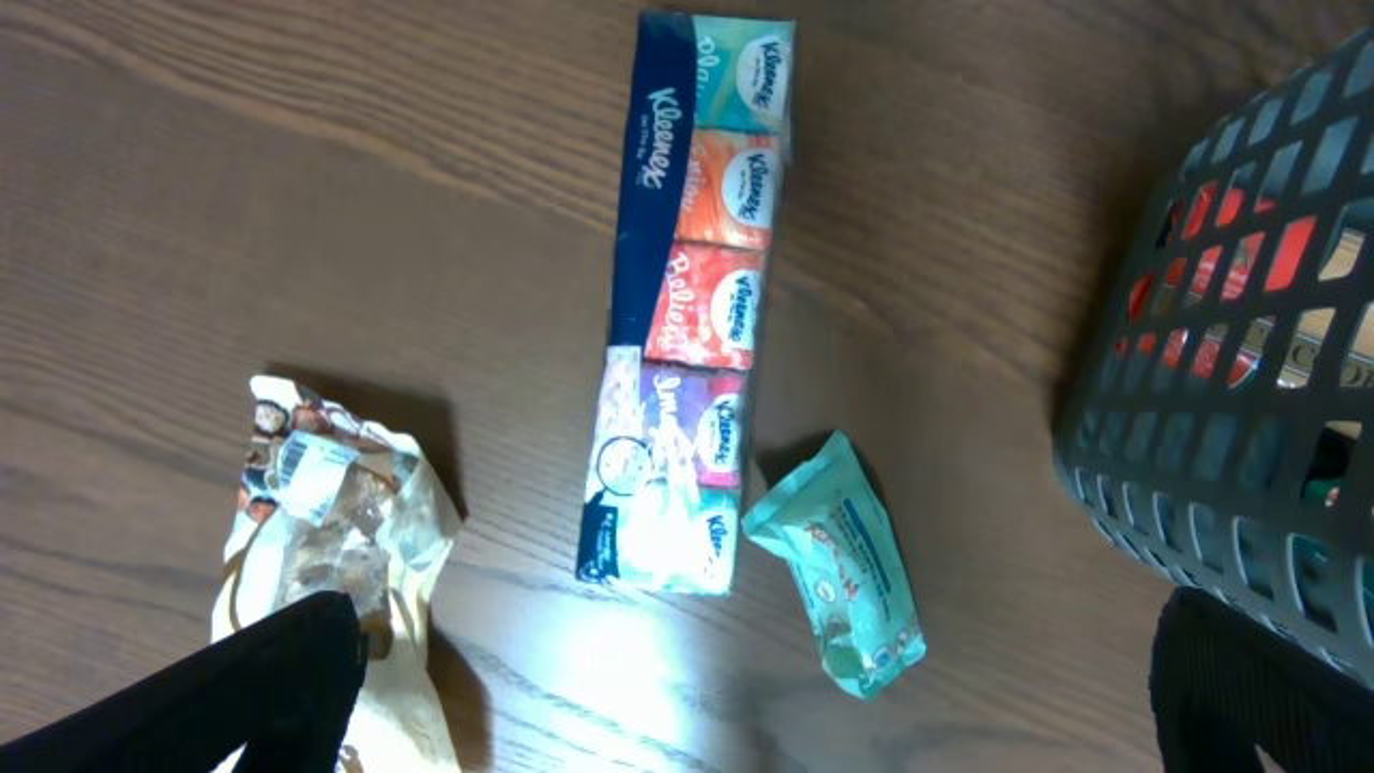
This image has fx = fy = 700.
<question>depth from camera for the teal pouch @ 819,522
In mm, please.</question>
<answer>Measured from the camera, the teal pouch @ 819,522 is 330 millimeters away.</answer>
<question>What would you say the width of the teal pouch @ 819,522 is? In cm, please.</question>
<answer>To fit around the teal pouch @ 819,522, the fingers should spread 5 centimeters.</answer>
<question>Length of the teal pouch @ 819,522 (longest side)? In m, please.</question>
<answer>At full length, the teal pouch @ 819,522 measures close to 0.11 meters.</answer>
